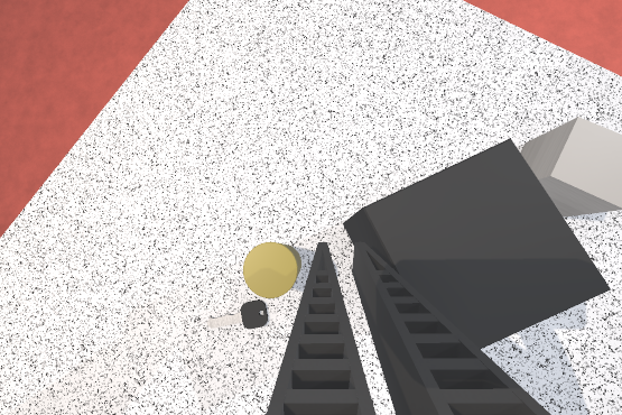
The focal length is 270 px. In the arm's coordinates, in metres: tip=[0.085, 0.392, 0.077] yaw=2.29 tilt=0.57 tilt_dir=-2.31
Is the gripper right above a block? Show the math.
Block: pixel (585, 167)
Going straight down, the gripper lands at: (329, 254)
Offset right in the image ≈ 0.155 m
Offset up in the image ≈ 0.053 m
Image right, in the arm's axes = (cos(yaw), sin(yaw)) = (cos(2.29), sin(2.29)) = (-0.659, 0.752)
Image up, in the arm's axes = (-sin(yaw), cos(yaw)) = (-0.752, -0.659)
Move = offset right * image right + offset up * image up = 0.155 * (-0.659, 0.752) + 0.053 * (-0.752, -0.659) = (-0.142, 0.082) m
Goal = tip + move = (0.085, 0.392) + (-0.142, 0.082) = (-0.057, 0.474) m
Distance to move = sqrt((-0.142)^2 + 0.082^2) = 0.164 m
Lined up (within 0.02 m)? 0.164 >= 0.02, so no
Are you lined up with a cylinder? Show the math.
Cylinder: pixel (271, 269)
Going straight down, the gripper lands at: (329, 254)
Offset right in the image ≈ -0.036 m
Offset up in the image ≈ -0.007 m
Image right, in the arm's axes = (cos(yaw), sin(yaw)) = (cos(2.29), sin(2.29)) = (-0.659, 0.752)
Image up, in the arm's axes = (-sin(yaw), cos(yaw)) = (-0.752, -0.659)
Move = offset right * image right + offset up * image up = -0.036 * (-0.659, 0.752) + (-0.007) * (-0.752, -0.659) = (0.029, -0.022) m
Goal = tip + move = (0.085, 0.392) + (0.029, -0.022) = (0.114, 0.370) m
Distance to move = sqrt(0.029^2 + (-0.022)^2) = 0.036 m
Lined up (within 0.02 m)? 0.036 >= 0.02, so no
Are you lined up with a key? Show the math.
Key: pixel (243, 316)
Going straight down, the gripper lands at: (329, 254)
Offset right in the image ≈ -0.068 m
Offset up in the image ≈ -0.047 m
Image right, in the arm's axes = (cos(yaw), sin(yaw)) = (cos(2.29), sin(2.29)) = (-0.659, 0.752)
Image up, in the arm's axes = (-sin(yaw), cos(yaw)) = (-0.752, -0.659)
Move = offset right * image right + offset up * image up = -0.068 * (-0.659, 0.752) + (-0.047) * (-0.752, -0.659) = (0.080, -0.020) m
Goal = tip + move = (0.085, 0.392) + (0.080, -0.020) = (0.165, 0.372) m
Distance to move = sqrt(0.080^2 + (-0.020)^2) = 0.082 m
Lined up (within 0.02 m)? 0.082 >= 0.02, so no
